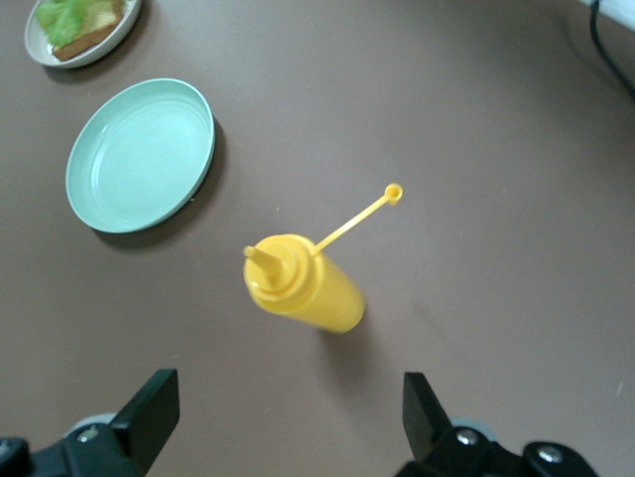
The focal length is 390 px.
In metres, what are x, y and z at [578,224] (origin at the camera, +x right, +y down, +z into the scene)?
(0.213, -0.013, 0.314)

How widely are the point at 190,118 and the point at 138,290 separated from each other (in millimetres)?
208

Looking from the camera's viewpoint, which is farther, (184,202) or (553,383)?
(184,202)

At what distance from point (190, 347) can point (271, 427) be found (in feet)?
0.366

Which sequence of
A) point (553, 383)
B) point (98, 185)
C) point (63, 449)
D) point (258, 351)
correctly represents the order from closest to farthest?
1. point (63, 449)
2. point (553, 383)
3. point (258, 351)
4. point (98, 185)

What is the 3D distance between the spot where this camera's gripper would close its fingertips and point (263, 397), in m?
0.196

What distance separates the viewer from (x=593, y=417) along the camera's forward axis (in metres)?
0.271

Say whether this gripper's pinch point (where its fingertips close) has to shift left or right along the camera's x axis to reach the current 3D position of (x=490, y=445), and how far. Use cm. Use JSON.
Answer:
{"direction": "right", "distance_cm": 5.6}

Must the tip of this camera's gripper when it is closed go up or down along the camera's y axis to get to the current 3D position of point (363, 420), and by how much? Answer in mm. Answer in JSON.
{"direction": "down", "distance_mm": 87}

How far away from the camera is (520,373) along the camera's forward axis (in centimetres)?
29.1

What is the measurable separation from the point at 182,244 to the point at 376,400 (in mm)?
253

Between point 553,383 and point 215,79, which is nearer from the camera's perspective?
point 553,383

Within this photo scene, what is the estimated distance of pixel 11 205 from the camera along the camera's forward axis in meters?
0.506

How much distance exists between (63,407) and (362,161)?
39.6 cm

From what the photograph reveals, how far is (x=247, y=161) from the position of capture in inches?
16.70

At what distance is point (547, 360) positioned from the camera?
0.289 meters

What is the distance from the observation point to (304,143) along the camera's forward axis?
0.411m

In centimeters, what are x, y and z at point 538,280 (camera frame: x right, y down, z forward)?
(17.6, 3.3, 30.8)

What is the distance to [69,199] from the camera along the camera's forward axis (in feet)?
1.442

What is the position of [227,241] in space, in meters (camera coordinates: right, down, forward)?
(-0.096, 0.002, 0.399)

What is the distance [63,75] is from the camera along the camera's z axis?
0.563m

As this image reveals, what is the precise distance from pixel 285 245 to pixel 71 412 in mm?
337

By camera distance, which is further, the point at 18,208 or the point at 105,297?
the point at 18,208

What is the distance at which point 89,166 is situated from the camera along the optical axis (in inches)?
18.66

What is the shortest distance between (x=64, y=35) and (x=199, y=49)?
216 millimetres

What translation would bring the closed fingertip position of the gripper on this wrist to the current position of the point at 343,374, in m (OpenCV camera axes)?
(0.031, 0.054, 0.162)

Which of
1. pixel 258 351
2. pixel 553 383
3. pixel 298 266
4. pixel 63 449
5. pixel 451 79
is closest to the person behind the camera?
pixel 63 449
